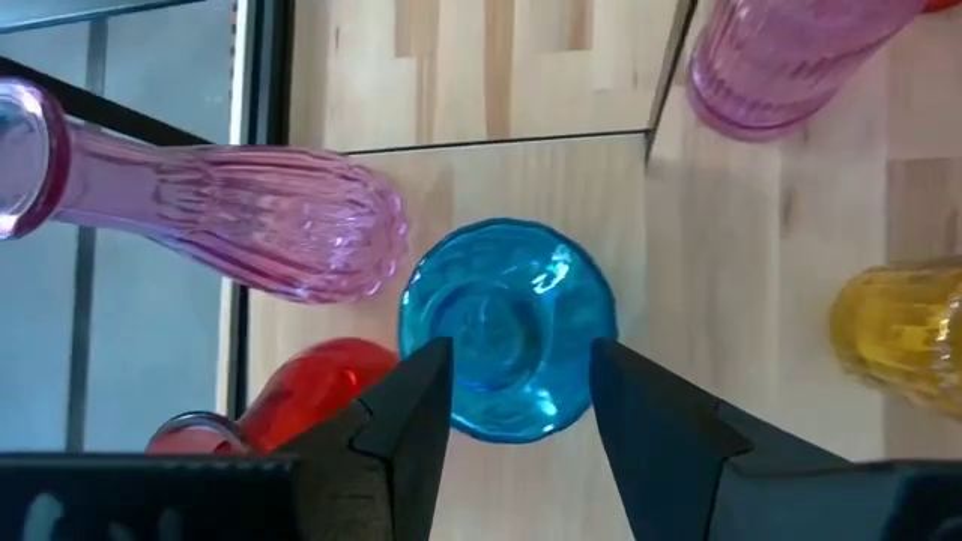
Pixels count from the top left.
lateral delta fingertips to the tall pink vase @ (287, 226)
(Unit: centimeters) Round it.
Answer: left 8 cm
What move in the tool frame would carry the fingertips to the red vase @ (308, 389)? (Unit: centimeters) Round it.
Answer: left 7 cm / down 4 cm / forward 6 cm
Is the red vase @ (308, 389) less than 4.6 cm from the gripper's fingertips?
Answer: no
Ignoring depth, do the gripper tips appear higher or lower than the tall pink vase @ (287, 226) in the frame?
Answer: lower
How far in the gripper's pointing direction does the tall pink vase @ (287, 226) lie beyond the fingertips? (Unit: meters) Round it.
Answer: about 0.07 m
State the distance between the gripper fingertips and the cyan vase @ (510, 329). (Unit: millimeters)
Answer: about 20 mm
